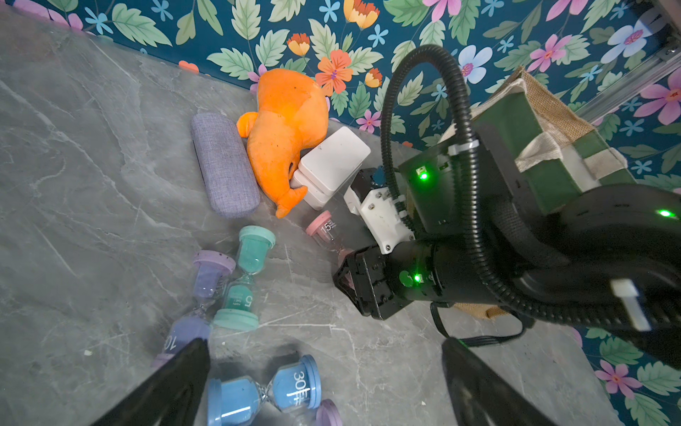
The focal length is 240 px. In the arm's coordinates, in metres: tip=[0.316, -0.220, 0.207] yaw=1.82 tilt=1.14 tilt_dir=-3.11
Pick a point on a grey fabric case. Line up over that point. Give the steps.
Grey fabric case: pixel (232, 190)
Where the gripper would land: (250, 377)
Offset right in the picture ≈ -0.059 m
Offset up in the picture ≈ 0.178 m
Picture right, in the arm's axes = (cos(yaw), sin(yaw)) = (cos(1.82), sin(1.82)) = (-0.247, 0.969)
Picture up, in the arm's axes = (-sin(yaw), cos(yaw)) = (-0.969, -0.247)
Move = offset right × picture right + offset up × picture up = -0.059 × (-0.247, 0.969) + 0.178 × (-0.969, -0.247) = (-0.158, -0.101) m
Target = tip + move = (0.316, -0.220) + (-0.158, -0.101) = (0.158, -0.321) m
Distance to move = √((-0.158)² + (-0.101)²) = 0.188 m
Lined up already (within 0.02 m)? 0.188 ≥ 0.02, so no
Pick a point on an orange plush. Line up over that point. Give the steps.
Orange plush: pixel (287, 127)
Where the gripper would land: (250, 377)
Offset right in the picture ≈ -0.011 m, after correcting for the viewing angle (in raw pixels, the point is right of the landing spot)
Offset up in the picture ≈ 0.276 m
Picture right, in the arm's axes = (cos(yaw), sin(yaw)) = (cos(1.82), sin(1.82)) = (-0.247, 0.969)
Picture up, in the arm's axes = (-sin(yaw), cos(yaw)) = (-0.969, -0.247)
Move = offset right × picture right + offset up × picture up = -0.011 × (-0.247, 0.969) + 0.276 × (-0.969, -0.247) = (-0.265, -0.079) m
Target = tip + move = (0.316, -0.220) + (-0.265, -0.079) = (0.051, -0.299) m
Distance to move = √((-0.265)² + (-0.079)²) = 0.277 m
Lined up already (within 0.02 m)? 0.277 ≥ 0.02, so no
